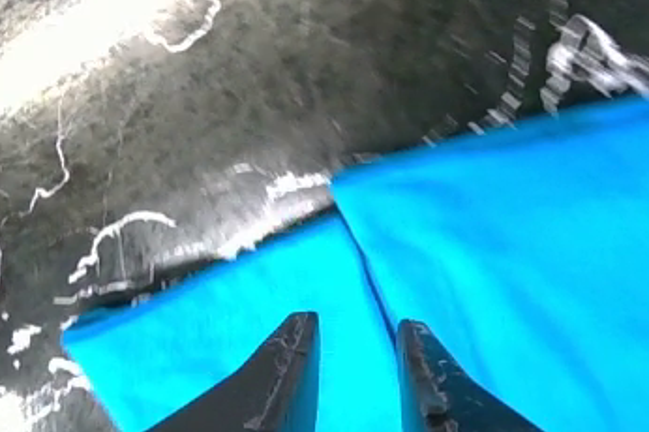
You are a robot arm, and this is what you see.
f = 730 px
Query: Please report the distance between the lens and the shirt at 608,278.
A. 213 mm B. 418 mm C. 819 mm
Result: A
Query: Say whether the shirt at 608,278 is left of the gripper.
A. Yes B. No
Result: B
